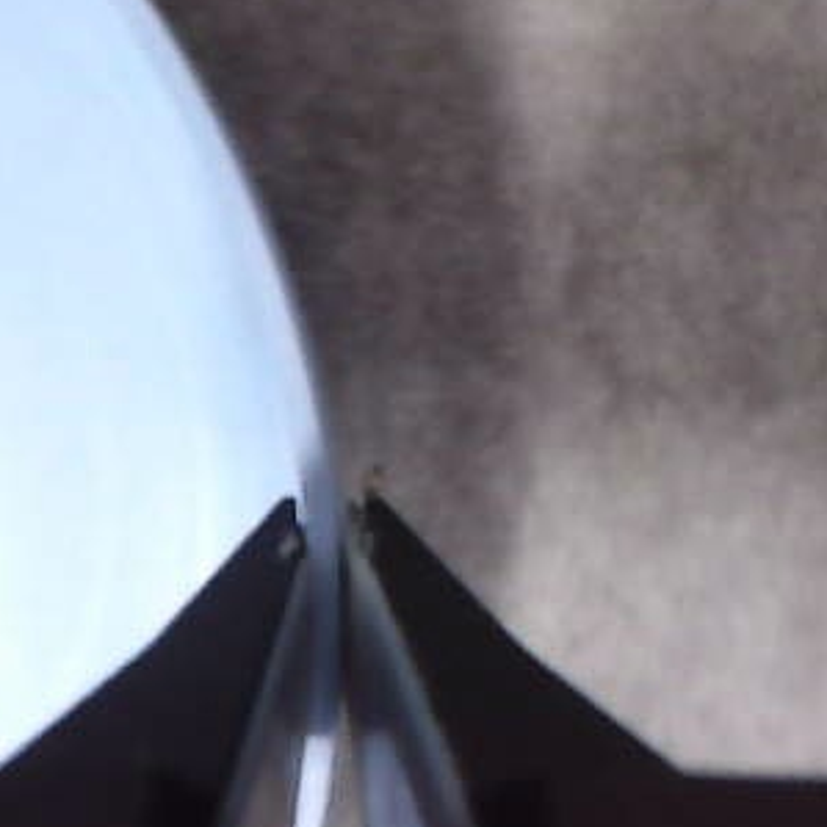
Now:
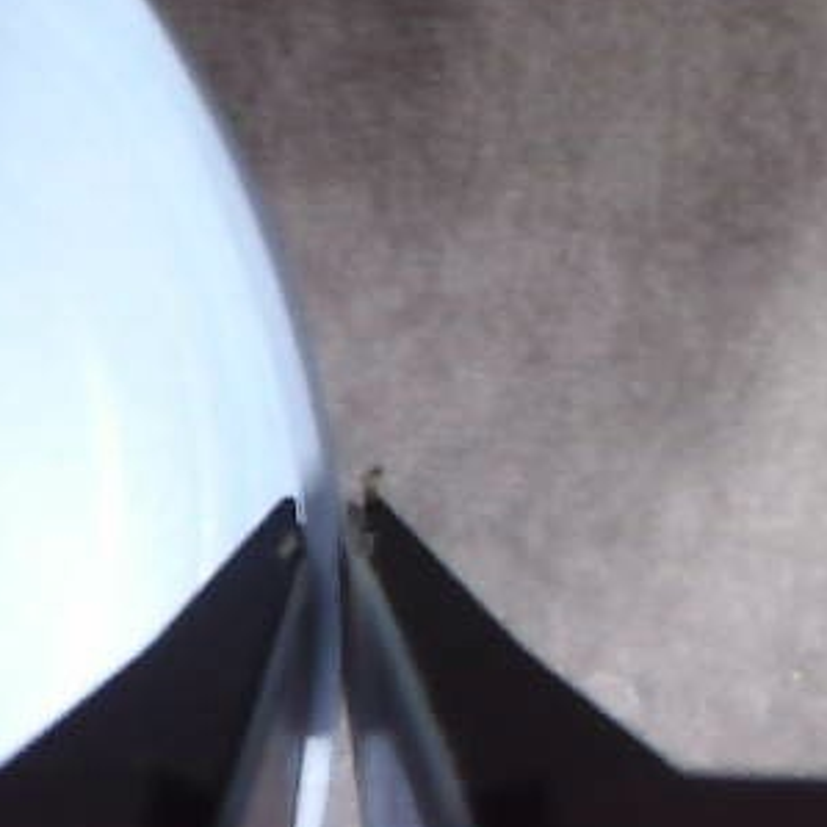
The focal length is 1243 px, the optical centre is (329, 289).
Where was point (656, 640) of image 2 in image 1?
out of view
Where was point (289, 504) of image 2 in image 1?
on the gripper
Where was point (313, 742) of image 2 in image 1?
moved
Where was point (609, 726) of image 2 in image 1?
on the gripper
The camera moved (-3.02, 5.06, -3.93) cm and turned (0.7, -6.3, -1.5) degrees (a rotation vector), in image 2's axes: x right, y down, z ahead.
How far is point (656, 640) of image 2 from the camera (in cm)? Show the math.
In image 1: out of view, so can't triangulate
Estimated depth ≈ 20.5 cm
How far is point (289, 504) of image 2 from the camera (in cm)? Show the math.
In image 1: it moves with the camera, so can't triangulate
Estimated depth ≈ 12.7 cm
